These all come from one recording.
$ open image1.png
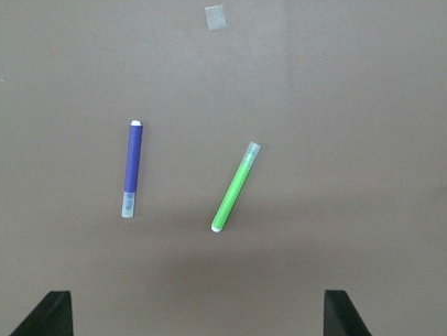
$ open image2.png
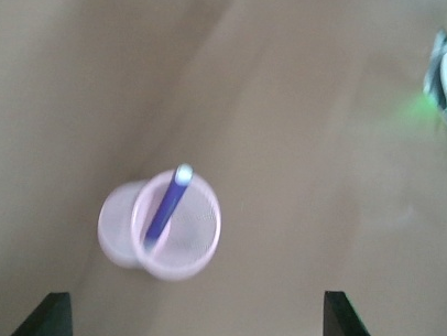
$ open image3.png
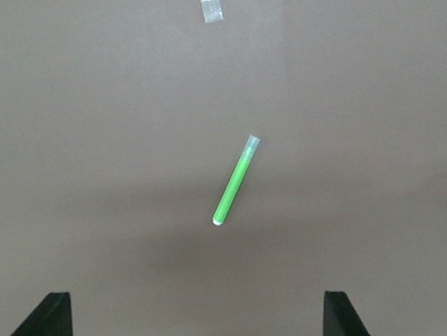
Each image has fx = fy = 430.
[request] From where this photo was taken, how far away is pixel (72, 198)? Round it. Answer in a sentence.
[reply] The camera sees pixel (72, 198) at a depth of 23 in.
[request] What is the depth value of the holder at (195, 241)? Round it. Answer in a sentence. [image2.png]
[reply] From where the picture was taken, the holder at (195, 241) is about 16 in away.
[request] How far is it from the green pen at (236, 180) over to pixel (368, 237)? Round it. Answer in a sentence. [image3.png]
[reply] The green pen at (236, 180) and pixel (368, 237) sit about 8 in from each other.
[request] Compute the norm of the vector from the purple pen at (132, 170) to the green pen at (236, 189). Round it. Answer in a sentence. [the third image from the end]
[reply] A straight line from the purple pen at (132, 170) to the green pen at (236, 189) would be 6 in long.
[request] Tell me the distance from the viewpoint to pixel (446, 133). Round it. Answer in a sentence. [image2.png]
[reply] The z-distance from the camera to pixel (446, 133) is 35 in.
